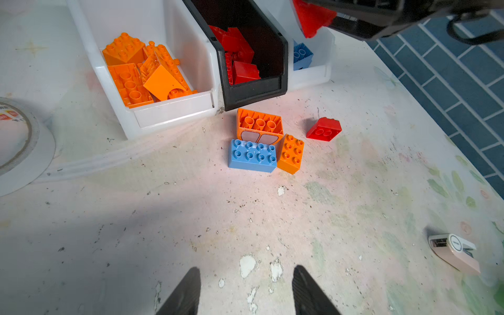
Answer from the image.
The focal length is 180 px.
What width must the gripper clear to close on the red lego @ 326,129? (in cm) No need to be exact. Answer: 4 cm
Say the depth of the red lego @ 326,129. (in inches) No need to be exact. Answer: 12 in
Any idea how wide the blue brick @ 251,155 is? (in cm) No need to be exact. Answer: 3 cm
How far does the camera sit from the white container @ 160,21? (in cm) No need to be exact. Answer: 27 cm
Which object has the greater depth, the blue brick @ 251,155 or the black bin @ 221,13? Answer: the black bin
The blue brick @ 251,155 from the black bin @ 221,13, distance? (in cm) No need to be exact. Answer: 25 cm
